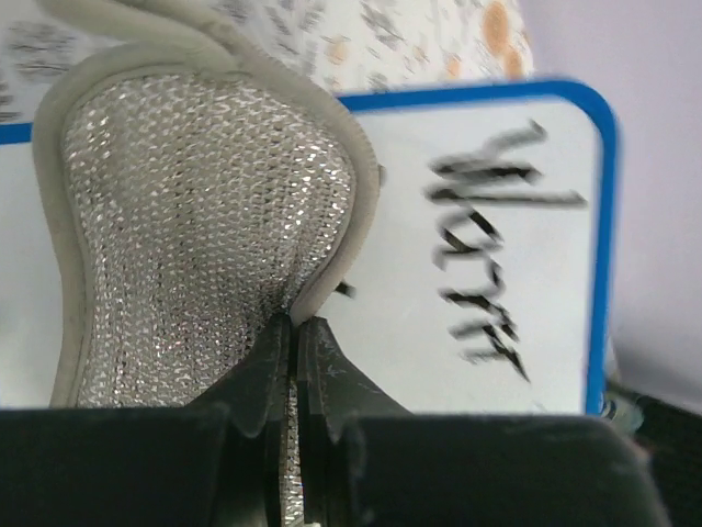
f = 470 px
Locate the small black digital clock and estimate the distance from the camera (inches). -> There isn't a small black digital clock in this view.
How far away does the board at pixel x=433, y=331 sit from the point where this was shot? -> Roughly 6.2 in.
